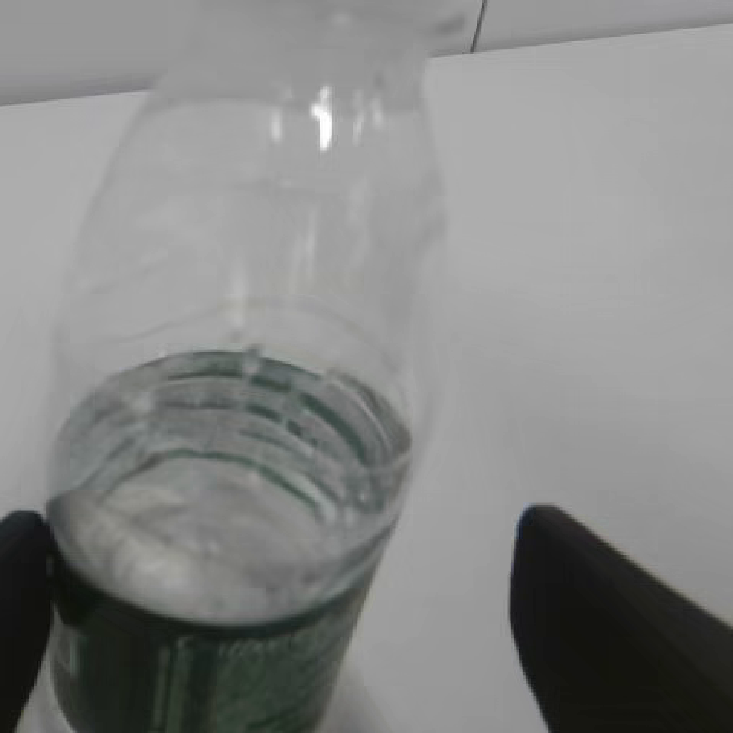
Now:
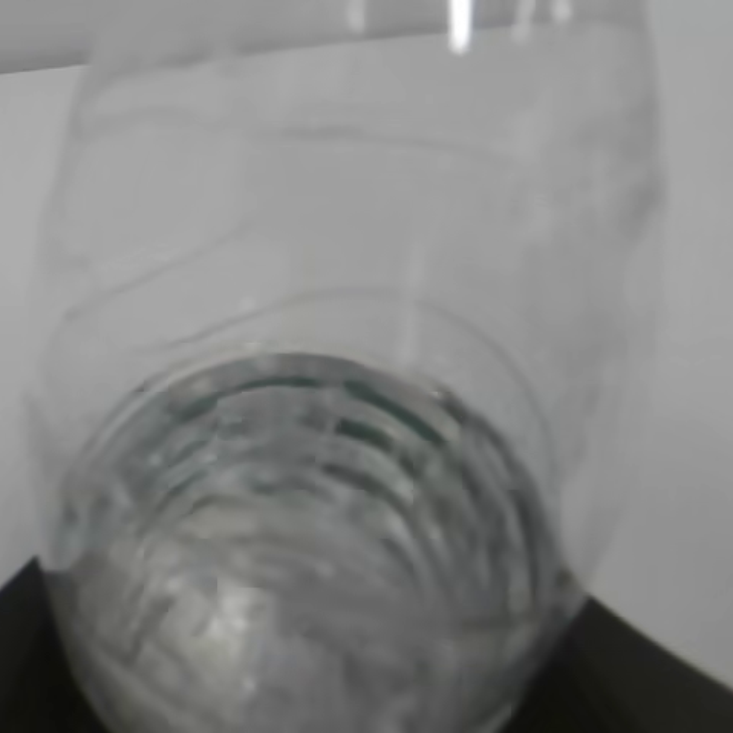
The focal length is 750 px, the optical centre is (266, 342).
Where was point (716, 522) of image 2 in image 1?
[667, 510]
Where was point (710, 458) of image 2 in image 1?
[669, 457]
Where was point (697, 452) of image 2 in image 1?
[657, 452]
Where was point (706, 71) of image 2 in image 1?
[714, 107]
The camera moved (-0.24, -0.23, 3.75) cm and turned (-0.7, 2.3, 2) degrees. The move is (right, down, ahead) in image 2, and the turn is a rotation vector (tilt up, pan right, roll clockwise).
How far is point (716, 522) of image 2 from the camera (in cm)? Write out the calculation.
Match in image 1: (667, 510)
Lens distortion: small
Without the rotation = (667, 510) rotated by (0.7, -2.3, -2) degrees = (633, 484)
Parallax in x = 633 − 716 = -83 px
Pixels from centre = 633 − 266 = 367 px
Depth = (focal length × move right − pixels from centre × move ahead) ÷ parallax = (750 × (-0.24) − 367 × 3.75) ÷ (-83) = (-180 − 1376.25) ÷ (-83) = -1556.25 ÷ (-83) = 18.8 cm
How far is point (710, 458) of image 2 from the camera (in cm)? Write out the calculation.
Match in image 1: (669, 457)
Lens distortion: small
Without the rotation = (669, 457) rotated by (0.7, -2.3, -2) degrees = (634, 432)
Parallax in x = 634 − 710 = -76 px
Pixels from centre = 634 − 266 = 368 px
Depth = (focal length × move right − pixels from centre × move ahead) ÷ parallax = (750 × (-0.24) − 368 × 3.75) ÷ (-76) = (-180 − 1380) ÷ (-76) = -1560 ÷ (-76) = 20.5 cm
